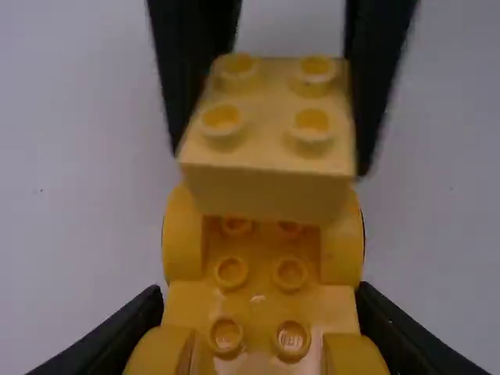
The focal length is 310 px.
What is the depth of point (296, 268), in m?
0.085
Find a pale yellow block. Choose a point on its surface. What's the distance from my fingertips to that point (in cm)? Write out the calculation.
Where the fingertips would meet: at (258, 301), depth ≈ 9.5 cm
Pale yellow block: at (269, 176), depth ≈ 6.1 cm
Ahead = object depth - fingertip depth = 6.1 - 9.5 = -3.4 cm
Right of the fingertips ≈ 0.2 cm
Down from the fingertips ≈ -3.7 cm
Total distance = √(ahead² + right² + down²) = √((-3.4)² + 0.2² + (-3.7)²) = 5.0 cm
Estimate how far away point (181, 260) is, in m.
0.085
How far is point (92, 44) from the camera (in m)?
0.208
